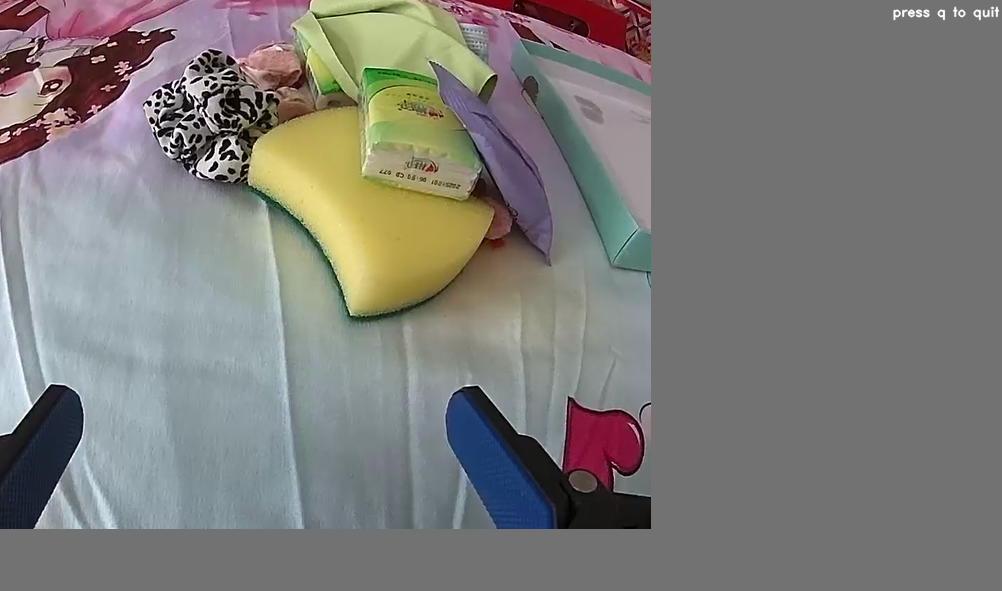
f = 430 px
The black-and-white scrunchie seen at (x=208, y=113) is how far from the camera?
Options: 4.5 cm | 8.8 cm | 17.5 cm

17.5 cm

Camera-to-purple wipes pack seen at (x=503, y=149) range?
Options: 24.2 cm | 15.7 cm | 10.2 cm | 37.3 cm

15.7 cm

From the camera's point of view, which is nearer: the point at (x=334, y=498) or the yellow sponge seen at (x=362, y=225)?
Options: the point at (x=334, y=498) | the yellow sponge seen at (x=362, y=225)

the point at (x=334, y=498)

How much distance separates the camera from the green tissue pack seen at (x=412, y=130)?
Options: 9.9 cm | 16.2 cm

16.2 cm

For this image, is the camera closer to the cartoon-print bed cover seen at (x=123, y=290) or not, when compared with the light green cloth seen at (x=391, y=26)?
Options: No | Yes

Yes

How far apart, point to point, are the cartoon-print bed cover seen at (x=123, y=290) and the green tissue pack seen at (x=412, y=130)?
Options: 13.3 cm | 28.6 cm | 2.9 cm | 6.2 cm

13.3 cm

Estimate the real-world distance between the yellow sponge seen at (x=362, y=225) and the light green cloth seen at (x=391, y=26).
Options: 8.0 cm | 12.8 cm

12.8 cm

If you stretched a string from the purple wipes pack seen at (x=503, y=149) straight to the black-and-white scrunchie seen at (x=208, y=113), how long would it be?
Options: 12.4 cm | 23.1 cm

12.4 cm

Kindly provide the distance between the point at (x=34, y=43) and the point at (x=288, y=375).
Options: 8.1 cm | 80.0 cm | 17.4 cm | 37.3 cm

37.3 cm

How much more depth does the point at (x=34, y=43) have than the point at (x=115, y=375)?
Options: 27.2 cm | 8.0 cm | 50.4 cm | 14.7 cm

14.7 cm

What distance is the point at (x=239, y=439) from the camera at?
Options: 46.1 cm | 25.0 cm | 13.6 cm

13.6 cm

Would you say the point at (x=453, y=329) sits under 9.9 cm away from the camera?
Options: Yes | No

No

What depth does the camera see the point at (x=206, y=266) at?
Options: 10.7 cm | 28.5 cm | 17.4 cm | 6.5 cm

17.4 cm

